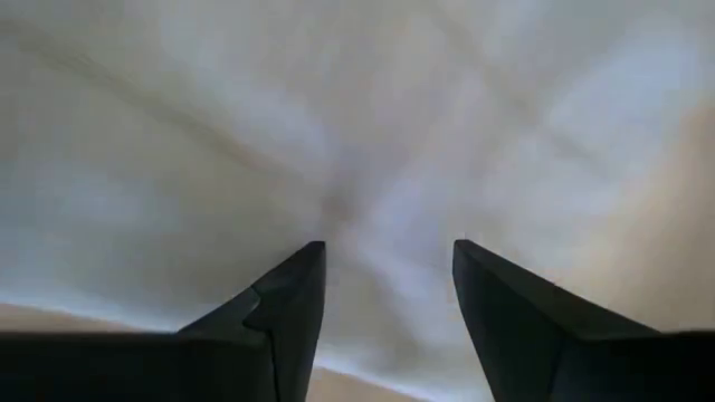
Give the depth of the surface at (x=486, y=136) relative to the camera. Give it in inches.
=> 5.9 inches
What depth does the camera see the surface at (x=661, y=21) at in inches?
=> 6.7 inches
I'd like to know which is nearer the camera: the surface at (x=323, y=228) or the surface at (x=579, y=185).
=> The surface at (x=323, y=228)
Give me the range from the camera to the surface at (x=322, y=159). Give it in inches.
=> 4.9 inches
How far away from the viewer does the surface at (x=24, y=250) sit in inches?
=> 4.1 inches
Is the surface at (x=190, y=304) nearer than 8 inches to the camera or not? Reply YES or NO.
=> YES
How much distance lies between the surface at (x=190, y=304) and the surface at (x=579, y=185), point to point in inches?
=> 7.1 inches
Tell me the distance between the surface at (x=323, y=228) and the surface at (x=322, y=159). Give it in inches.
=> 1.0 inches
